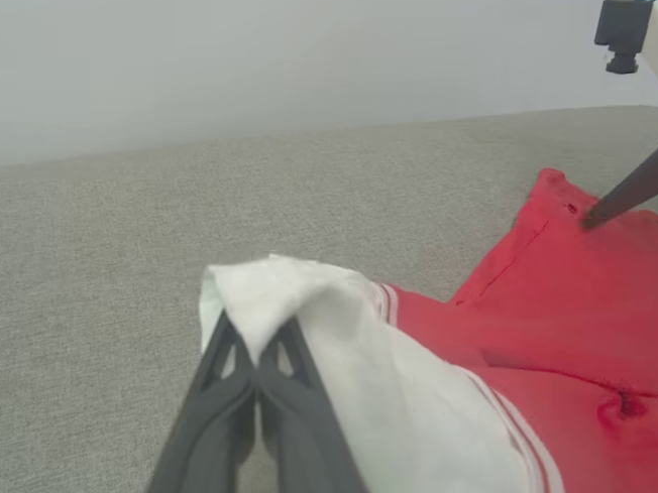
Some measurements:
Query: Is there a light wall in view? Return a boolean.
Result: true
